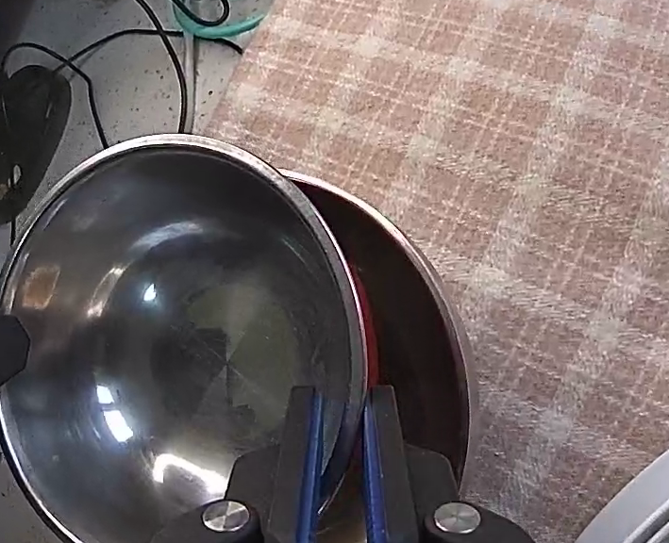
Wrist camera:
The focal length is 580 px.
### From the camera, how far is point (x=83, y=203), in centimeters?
about 15.2 cm

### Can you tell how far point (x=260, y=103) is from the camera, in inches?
about 10.8 in

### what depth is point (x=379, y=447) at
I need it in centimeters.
about 9.9 cm

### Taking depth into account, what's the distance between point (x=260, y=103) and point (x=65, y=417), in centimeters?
about 17.6 cm

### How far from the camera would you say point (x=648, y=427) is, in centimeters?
about 17.7 cm

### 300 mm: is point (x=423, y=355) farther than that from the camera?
no

